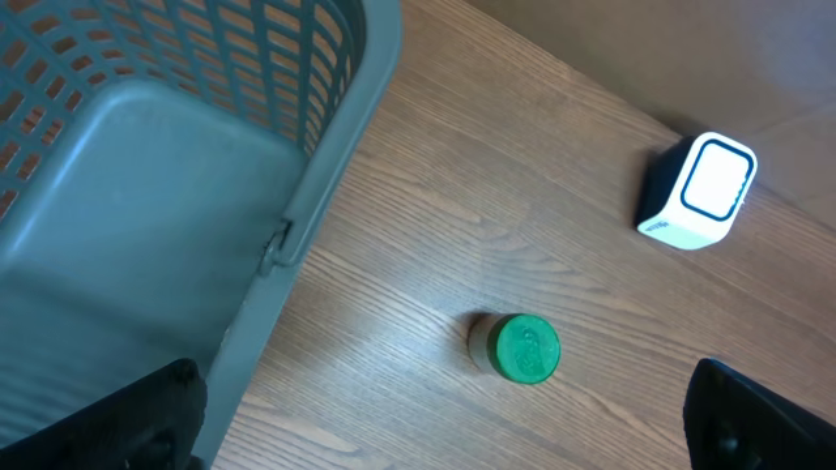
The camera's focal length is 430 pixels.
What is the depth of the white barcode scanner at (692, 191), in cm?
49.9
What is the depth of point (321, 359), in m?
0.440
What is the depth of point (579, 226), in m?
0.531
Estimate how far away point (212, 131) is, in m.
0.453
